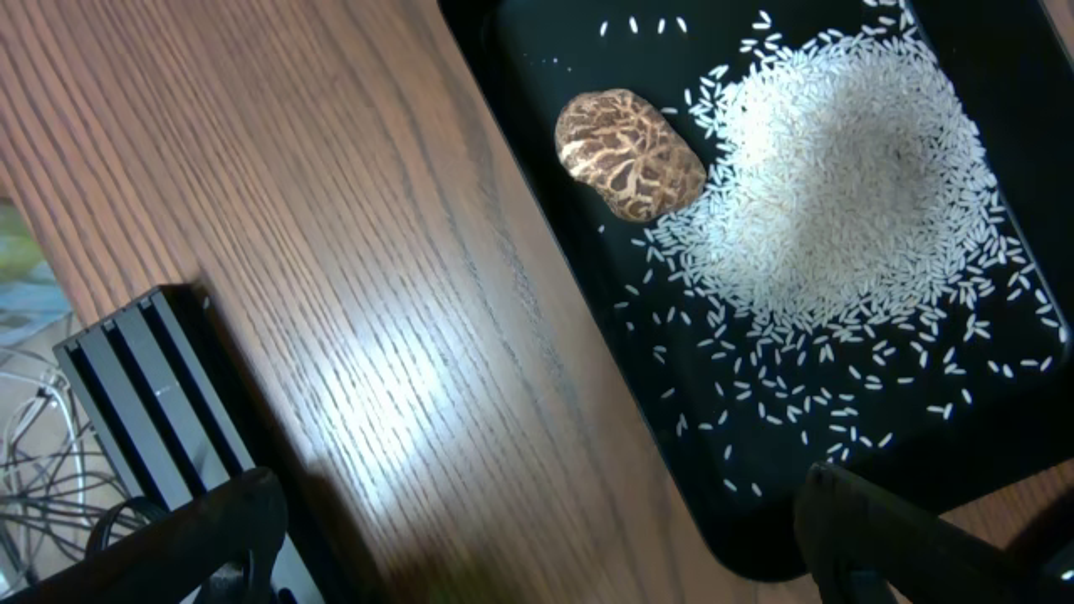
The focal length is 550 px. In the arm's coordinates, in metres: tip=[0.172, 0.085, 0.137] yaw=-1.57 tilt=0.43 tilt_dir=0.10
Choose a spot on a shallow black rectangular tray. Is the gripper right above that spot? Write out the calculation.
Shallow black rectangular tray: at (539, 56)
Spot straight below the gripper: (553, 366)
Error right in the picture ≈ -0.008 m
Error up in the picture ≈ 0.137 m
Picture right, in the arm's axes = (cos(yaw), sin(yaw)) = (cos(-1.57), sin(-1.57)) = (0.001, -1.000)
Picture up, in the arm's axes = (-sin(yaw), cos(yaw)) = (1.000, 0.001)
Move = error right * picture right + error up * picture up = -0.008 * (0.001, -1.000) + 0.137 * (1.000, 0.001) = (0.137, 0.008) m
New position = tip + move = (0.172, 0.085) + (0.137, 0.008) = (0.309, 0.093) m
Length of the move = sqrt(0.137^2 + 0.008^2) = 0.137 m
Lined up (within 0.02 m)? 0.137 >= 0.02, so no
